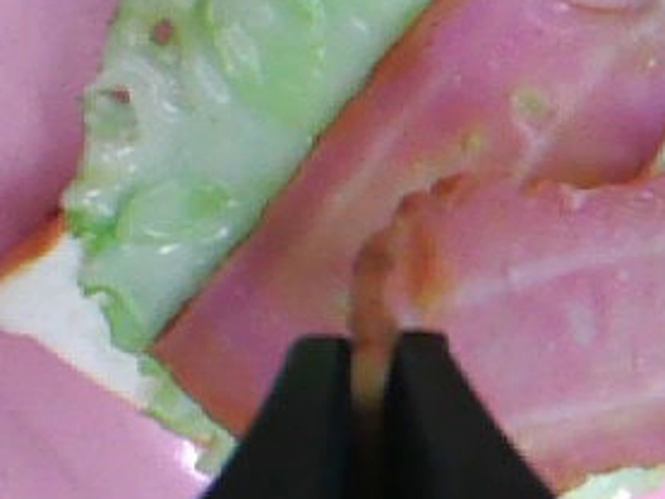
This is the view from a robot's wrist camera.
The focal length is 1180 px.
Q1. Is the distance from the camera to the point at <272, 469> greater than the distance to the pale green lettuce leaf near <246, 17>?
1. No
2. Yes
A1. 1

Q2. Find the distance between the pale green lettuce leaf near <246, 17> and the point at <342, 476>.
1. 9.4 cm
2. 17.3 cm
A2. 1

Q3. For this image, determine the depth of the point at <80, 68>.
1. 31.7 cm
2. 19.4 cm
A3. 2

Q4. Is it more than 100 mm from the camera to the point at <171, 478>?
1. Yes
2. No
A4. 1

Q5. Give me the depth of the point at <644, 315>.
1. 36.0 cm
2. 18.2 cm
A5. 2

